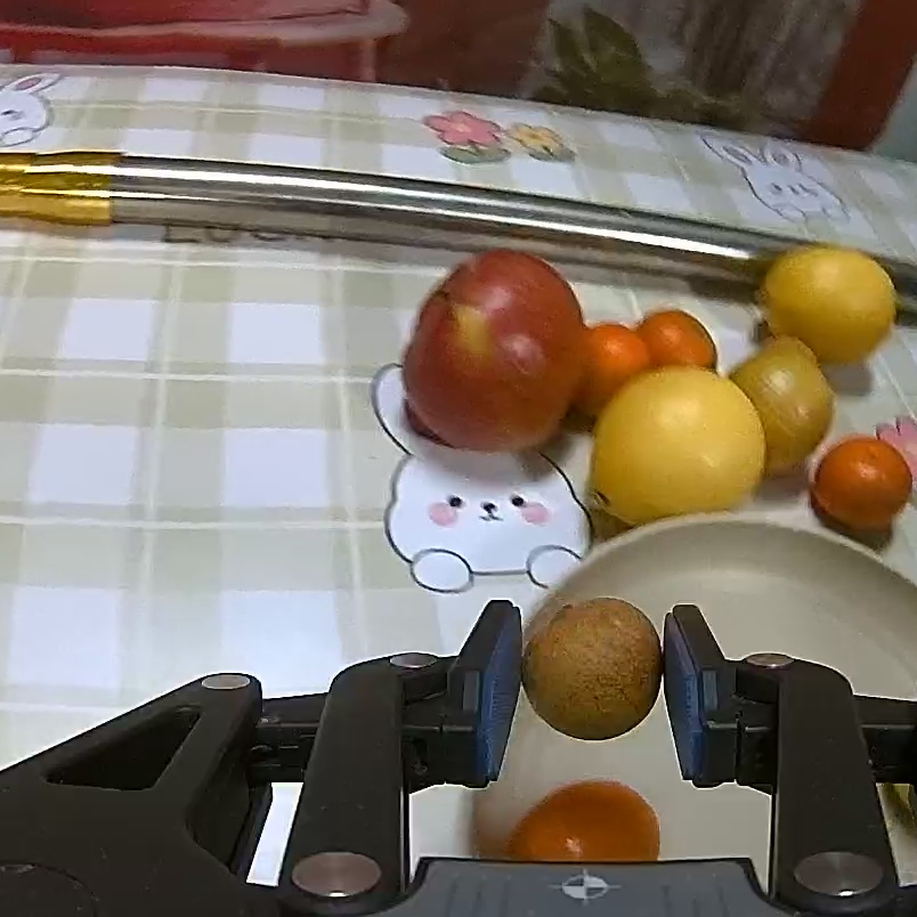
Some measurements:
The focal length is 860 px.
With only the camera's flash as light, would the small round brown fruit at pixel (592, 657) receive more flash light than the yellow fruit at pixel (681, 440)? yes
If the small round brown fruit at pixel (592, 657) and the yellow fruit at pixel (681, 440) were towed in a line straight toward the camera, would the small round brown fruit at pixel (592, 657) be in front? yes
